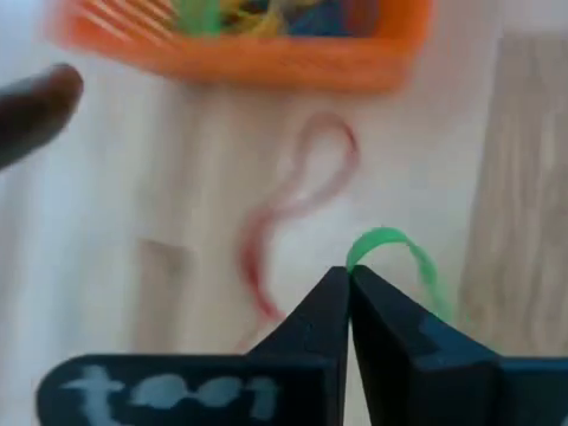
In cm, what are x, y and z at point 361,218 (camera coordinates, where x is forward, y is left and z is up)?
(16.8, -3.5, -0.2)

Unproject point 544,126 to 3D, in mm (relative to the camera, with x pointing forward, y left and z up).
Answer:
(141, -102, 34)

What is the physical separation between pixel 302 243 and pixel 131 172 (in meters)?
0.111

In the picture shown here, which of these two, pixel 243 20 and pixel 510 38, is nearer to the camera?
pixel 510 38

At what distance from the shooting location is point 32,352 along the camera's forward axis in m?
0.246

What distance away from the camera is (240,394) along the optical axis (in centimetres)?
3.6

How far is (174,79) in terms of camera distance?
21.7 centimetres

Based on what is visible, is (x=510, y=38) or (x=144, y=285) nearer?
(x=510, y=38)

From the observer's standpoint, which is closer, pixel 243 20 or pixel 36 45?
pixel 243 20

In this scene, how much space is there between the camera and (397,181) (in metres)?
0.163

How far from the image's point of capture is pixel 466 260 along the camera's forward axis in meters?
0.149

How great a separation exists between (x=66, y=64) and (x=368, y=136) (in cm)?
20.1

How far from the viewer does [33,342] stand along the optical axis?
246 mm

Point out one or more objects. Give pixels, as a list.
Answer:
- green band [392,251]

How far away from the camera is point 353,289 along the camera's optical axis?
3.53 inches

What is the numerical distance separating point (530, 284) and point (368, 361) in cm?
9.5

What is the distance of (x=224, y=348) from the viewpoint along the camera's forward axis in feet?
0.629

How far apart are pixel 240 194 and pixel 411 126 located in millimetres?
88
